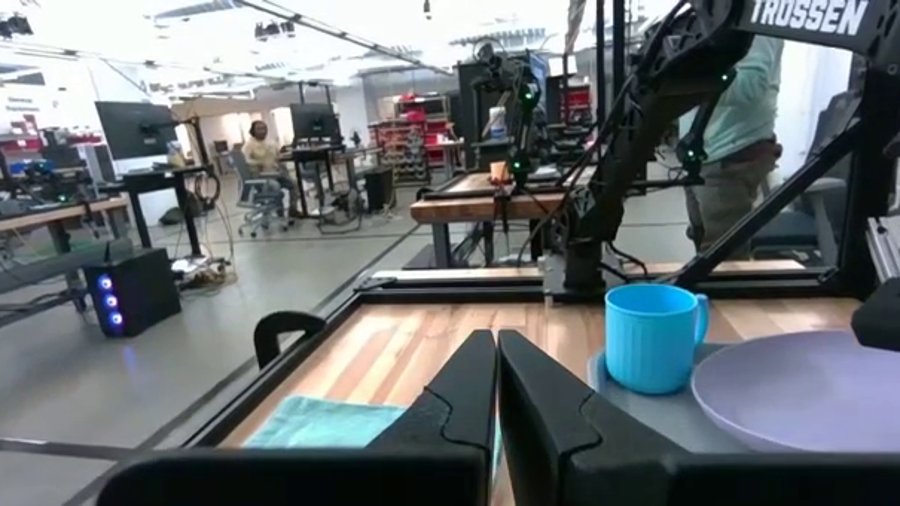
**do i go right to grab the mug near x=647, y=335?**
Yes.

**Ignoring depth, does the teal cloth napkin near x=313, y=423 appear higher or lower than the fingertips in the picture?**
In the picture, the teal cloth napkin near x=313, y=423 appears lower than the fingertips.

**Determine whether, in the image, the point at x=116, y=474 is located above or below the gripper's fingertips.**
In the image, the point at x=116, y=474 is below the gripper's fingertips.

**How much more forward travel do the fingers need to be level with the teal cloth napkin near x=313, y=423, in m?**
Estimated 0.306 m.

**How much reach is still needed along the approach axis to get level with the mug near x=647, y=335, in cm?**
About 31.2 cm.

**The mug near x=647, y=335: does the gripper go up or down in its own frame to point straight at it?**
In the gripper's frame, the vertical direction toward the mug near x=647, y=335 is down.

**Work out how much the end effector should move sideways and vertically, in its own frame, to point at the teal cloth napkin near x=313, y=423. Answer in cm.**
It's 15.6 cm left and 25.3 cm down in the gripper's frame.

